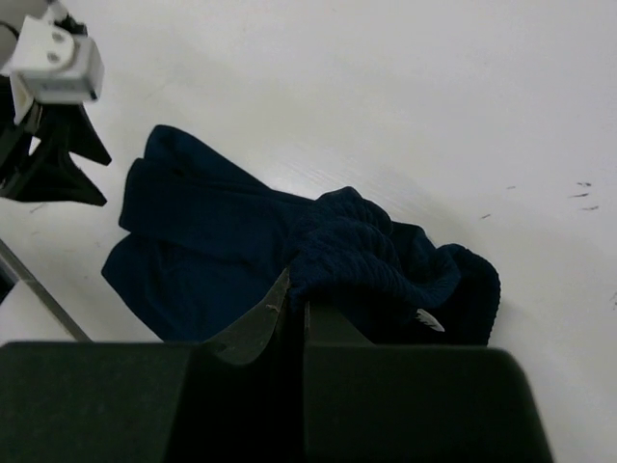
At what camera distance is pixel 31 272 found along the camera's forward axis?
0.476 m

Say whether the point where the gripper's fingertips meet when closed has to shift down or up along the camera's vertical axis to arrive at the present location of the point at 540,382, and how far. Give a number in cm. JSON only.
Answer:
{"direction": "down", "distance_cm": 10.4}

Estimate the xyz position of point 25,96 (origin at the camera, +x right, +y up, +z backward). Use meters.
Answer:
(-0.202, 0.091, -0.258)

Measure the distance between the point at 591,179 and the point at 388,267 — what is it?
11.40 inches

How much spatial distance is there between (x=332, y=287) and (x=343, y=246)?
1.9cm

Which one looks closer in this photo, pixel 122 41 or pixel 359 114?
pixel 359 114

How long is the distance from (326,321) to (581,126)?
1.208 ft

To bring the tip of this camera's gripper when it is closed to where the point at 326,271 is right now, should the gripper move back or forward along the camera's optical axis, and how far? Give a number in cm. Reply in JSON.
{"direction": "back", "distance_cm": 2.6}

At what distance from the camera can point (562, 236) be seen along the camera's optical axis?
0.323 meters

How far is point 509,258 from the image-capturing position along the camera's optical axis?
0.330 metres

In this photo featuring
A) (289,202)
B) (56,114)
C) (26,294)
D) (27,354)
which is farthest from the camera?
(26,294)

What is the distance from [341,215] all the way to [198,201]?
0.303 metres

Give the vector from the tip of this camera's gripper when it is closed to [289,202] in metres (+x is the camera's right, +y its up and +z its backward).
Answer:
(-0.023, 0.047, -0.248)

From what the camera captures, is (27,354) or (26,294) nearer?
(27,354)

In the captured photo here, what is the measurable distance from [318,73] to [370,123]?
0.095 meters

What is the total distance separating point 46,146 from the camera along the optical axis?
0.289 m

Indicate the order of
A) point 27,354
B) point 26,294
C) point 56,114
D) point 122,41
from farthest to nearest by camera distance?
point 122,41 > point 26,294 > point 56,114 > point 27,354

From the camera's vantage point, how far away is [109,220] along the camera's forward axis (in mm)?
464

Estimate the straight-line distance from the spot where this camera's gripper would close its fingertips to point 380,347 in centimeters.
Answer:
11.6

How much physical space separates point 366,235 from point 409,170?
0.832ft

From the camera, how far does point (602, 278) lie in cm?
30.7

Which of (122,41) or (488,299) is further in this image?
(122,41)

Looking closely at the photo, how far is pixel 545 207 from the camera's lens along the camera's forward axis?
0.334 meters

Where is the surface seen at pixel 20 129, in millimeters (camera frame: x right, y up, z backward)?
(-216, 72, -273)

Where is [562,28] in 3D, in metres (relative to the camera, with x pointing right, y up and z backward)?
(0.247, 0.201, -0.376)

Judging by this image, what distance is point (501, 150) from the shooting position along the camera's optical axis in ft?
1.174

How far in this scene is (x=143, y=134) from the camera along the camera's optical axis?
0.487 m
